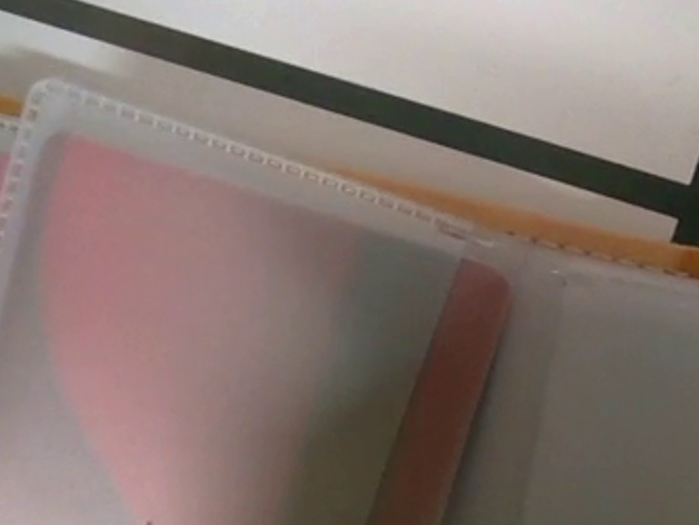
**What's the spatial distance between the surface at (305, 101) and the surface at (590, 389)? Roughly is fine.**
~48 mm

**Work out how far the surface at (572, 397) is from the camera's viewpoint. Roughly is fine.**
~84 mm

**Depth estimate for the surface at (590, 389), please. Roughly is fine.**
~84 mm

**What's the range from the camera to the surface at (601, 423)? Roughly is fine.**
~83 mm

**Guess how far the surface at (469, 280) is from the lens. Roughly is fine.**
~88 mm

**Could you estimate how far the surface at (320, 68) is from the camera? Roughly is fine.**
~102 mm

**What's the straight distance from the surface at (601, 423) over to the surface at (536, 481)? Roughly is fine.**
~9 mm

**Estimate depth: the surface at (305, 101). Roughly is fine.**
~102 mm

